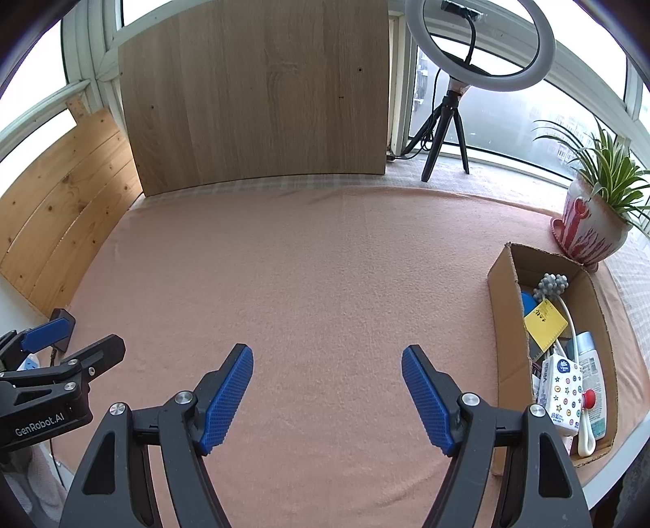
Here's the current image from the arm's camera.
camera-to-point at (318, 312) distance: 272 millimeters.
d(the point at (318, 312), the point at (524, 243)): 369 millimeters.
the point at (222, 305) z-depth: 280 millimeters.
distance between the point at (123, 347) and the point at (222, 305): 158 millimeters.
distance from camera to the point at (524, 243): 330 millimeters.
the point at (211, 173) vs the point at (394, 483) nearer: The point at (394, 483).
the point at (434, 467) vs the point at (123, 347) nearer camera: The point at (123, 347).
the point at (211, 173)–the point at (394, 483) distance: 573 millimeters.
